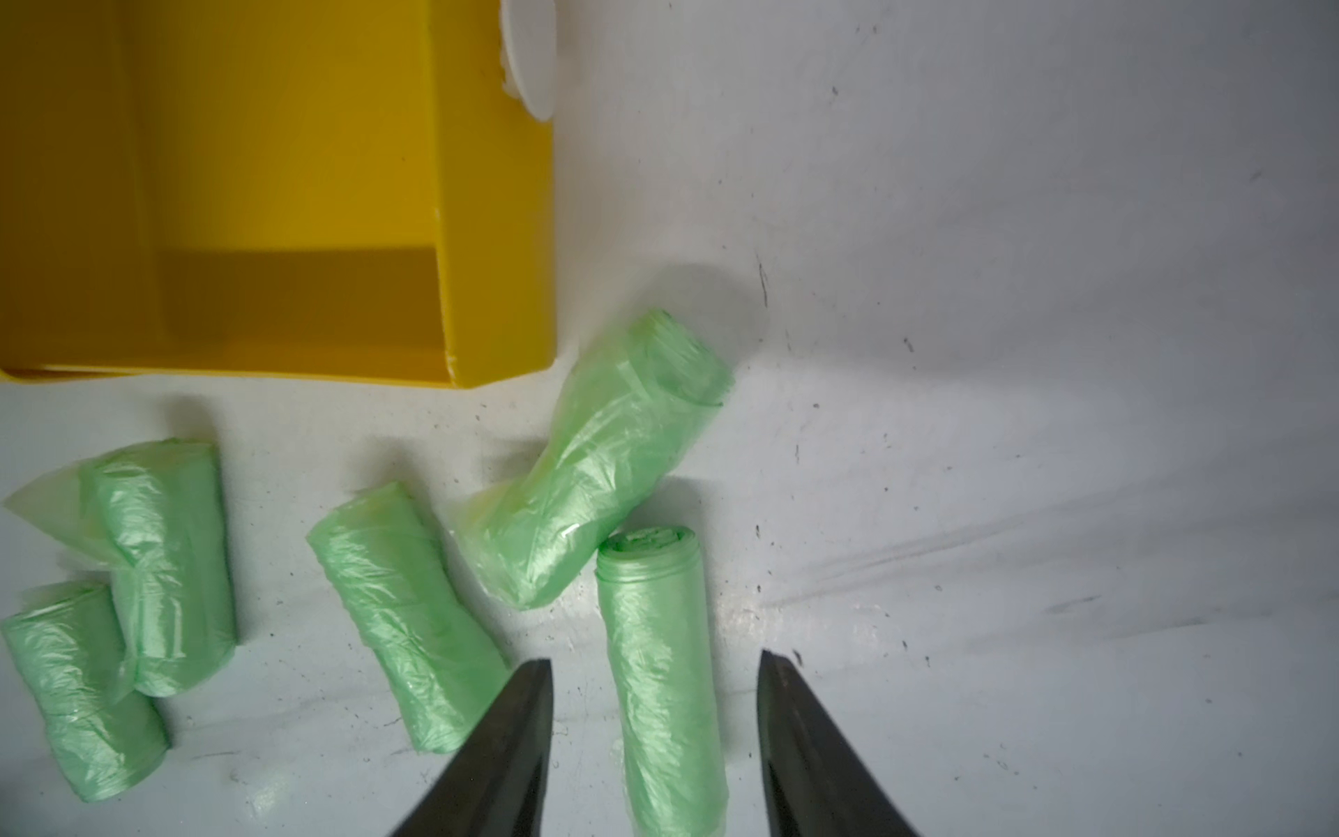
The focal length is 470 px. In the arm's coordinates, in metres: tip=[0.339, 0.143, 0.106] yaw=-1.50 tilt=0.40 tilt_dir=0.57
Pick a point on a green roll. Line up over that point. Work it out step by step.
Green roll: pixel (648, 565)
Where the gripper would land: (698, 547)
Gap right in the image ≈ -0.015 m
Gap up in the image ≈ -0.003 m
Image right, in the arm's axes = (cos(yaw), sin(yaw)) = (cos(-1.50), sin(-1.50)) = (0.071, -0.997)
Image up, in the arm's axes = (-sin(yaw), cos(yaw)) = (0.997, 0.071)
Move = gap right × image right + gap up × image up = -0.015 × (0.071, -0.997) + (-0.003) × (0.997, 0.071) = (-0.004, 0.015) m
New position = tip + move = (0.339, 0.143) + (-0.004, 0.015) = (0.335, 0.158) m
Length of the move = √((-0.004)² + 0.015²) = 0.016 m
Lined up to begin with (within 0.02 m)? 0.016 < 0.02, so yes
